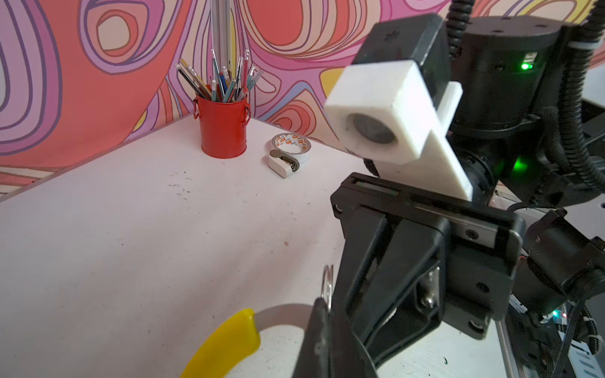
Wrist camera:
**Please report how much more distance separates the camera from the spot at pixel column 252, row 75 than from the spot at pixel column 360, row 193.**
Roughly 357 mm.

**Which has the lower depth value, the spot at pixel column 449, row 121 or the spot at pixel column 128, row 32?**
The spot at pixel column 449, row 121.

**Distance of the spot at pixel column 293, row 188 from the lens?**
Roughly 504 mm.

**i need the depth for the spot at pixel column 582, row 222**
Roughly 273 mm.

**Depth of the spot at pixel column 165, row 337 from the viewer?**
Roughly 297 mm.

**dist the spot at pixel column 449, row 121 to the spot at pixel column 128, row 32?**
Roughly 617 mm.

